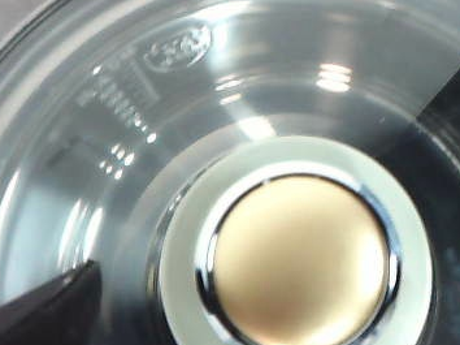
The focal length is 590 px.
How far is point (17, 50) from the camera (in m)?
0.197
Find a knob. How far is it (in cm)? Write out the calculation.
Pixel: (298, 263)
Edge pixels: (234, 323), (368, 206)
Size in the image = √((368 - 234)² + (323 - 206)²) = 178 px
True size ≈ 4.3 cm
Depth = focal length × true size / size in the image = 590 × 4.3 / 178 = 14.3 cm
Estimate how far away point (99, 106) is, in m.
0.212
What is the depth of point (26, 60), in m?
0.198
